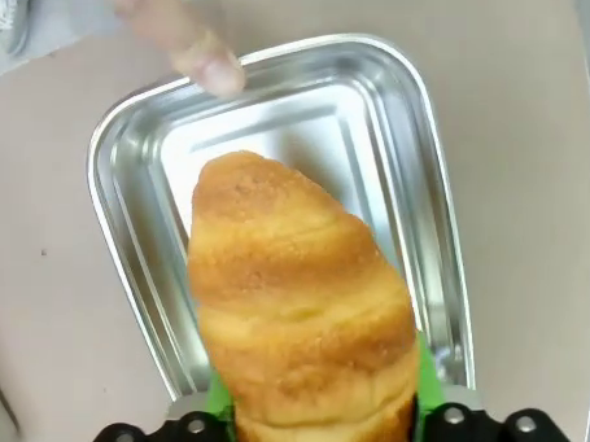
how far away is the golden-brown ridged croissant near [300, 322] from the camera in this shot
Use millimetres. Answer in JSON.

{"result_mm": 102}

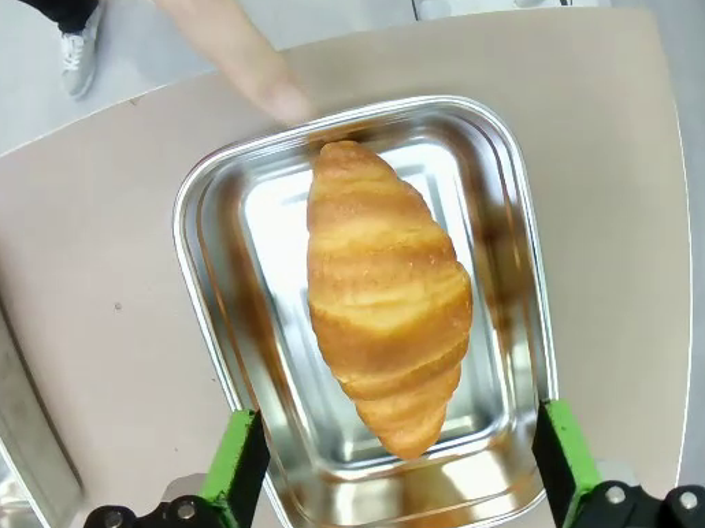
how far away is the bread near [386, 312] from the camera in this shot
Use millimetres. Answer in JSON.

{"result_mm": 180}

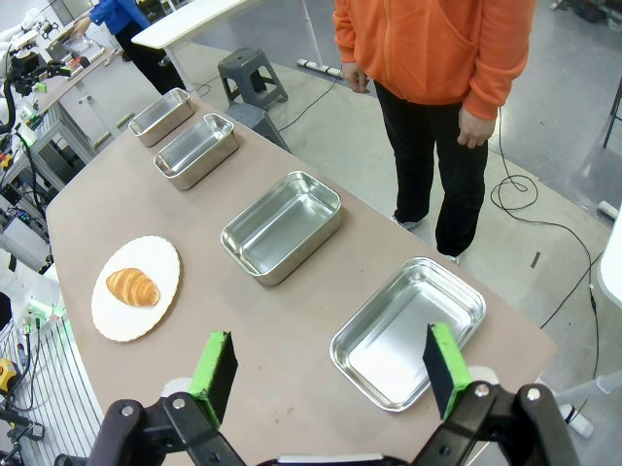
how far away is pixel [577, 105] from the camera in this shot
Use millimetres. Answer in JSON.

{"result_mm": 1632}

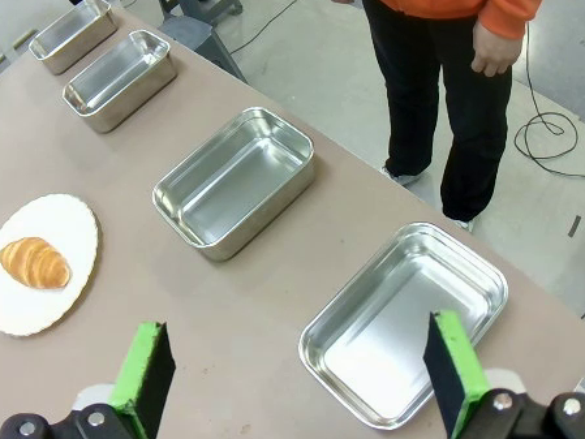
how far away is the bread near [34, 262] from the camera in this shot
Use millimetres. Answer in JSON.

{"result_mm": 561}

